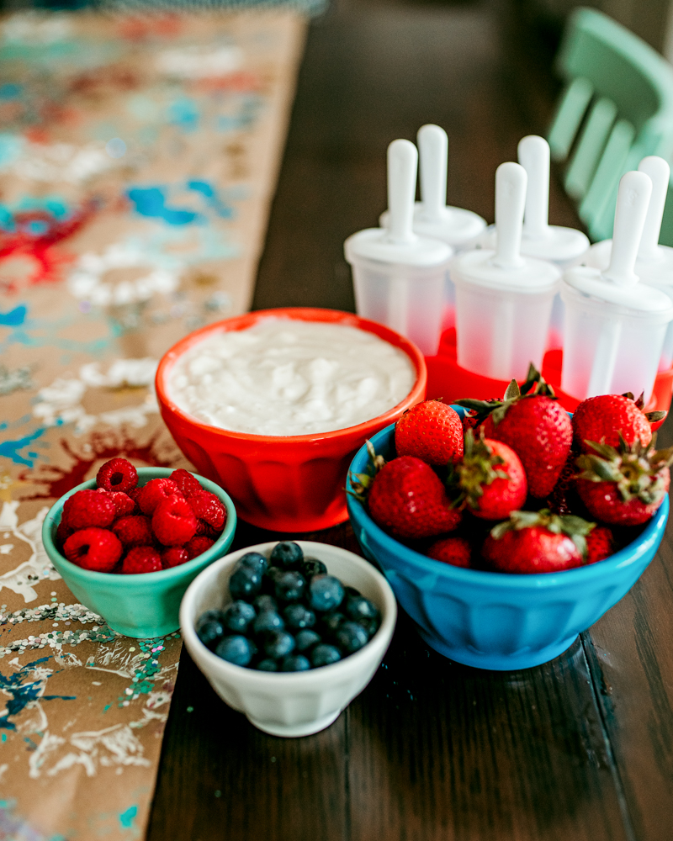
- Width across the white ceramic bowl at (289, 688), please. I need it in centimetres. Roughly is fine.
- 9 cm
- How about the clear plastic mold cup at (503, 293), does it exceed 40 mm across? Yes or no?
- Yes
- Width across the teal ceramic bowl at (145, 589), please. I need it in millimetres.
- 81 mm
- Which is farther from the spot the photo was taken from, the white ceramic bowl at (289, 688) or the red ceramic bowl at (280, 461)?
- The red ceramic bowl
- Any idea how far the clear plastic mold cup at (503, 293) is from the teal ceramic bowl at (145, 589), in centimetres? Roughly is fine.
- 26 cm
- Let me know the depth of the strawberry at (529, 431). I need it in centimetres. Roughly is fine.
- 53 cm
